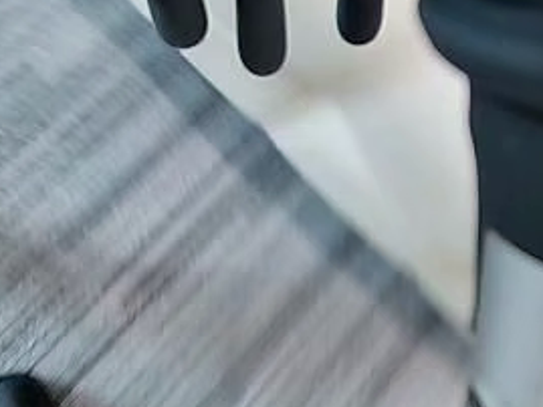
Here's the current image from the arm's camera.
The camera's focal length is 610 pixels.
Input: Which is closest to the camera between the surface at (132,204) and the surface at (273,55)? Format: JSON
Output: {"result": "surface at (273,55)"}
Input: Report the depth value at the surface at (309,210). (in mm) Format: JSON
Output: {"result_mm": 632}
Input: Between the surface at (132,204) and the surface at (273,55), how far is it, in mm? Format: JSON
Output: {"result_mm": 406}
Input: How far from the camera would you say the surface at (487,232) is, in mm? Format: JSON
Output: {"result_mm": 75}
Input: The surface at (239,353) is further than the surface at (493,395) by how much, in mm? Format: JSON
Output: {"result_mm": 530}
